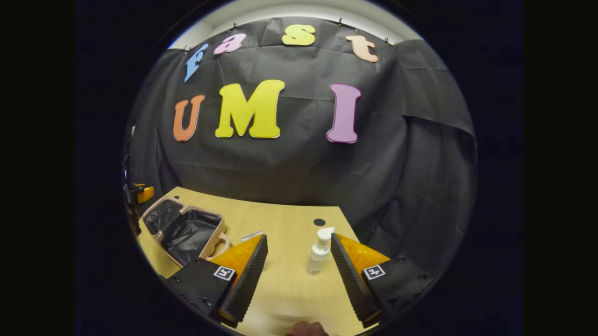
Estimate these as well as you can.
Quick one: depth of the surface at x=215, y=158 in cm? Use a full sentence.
The image puts the surface at x=215, y=158 at a depth of 73.0 cm.
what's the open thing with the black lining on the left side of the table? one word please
suitcase
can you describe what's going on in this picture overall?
it's a fisheye view of a light wooden table with a few things on it, and two gripper jaws with orange and black parts reaching in from the bottom. behind the table hangs a black cloth with big colorful letters spelling "fast umi".
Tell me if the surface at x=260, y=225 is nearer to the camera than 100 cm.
yes
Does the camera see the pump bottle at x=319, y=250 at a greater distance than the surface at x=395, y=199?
no
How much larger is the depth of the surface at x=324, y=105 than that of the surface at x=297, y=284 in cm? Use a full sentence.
The depth of the surface at x=324, y=105 exceeds that of the surface at x=297, y=284 by 26.2 cm.
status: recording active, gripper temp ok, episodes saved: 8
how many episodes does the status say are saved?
8 episodes
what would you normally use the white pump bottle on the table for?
it's normally used to dispense a liquid like soap or lotion by pressing the top.
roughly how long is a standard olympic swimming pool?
an olympic swimming pool is 50 meters long.
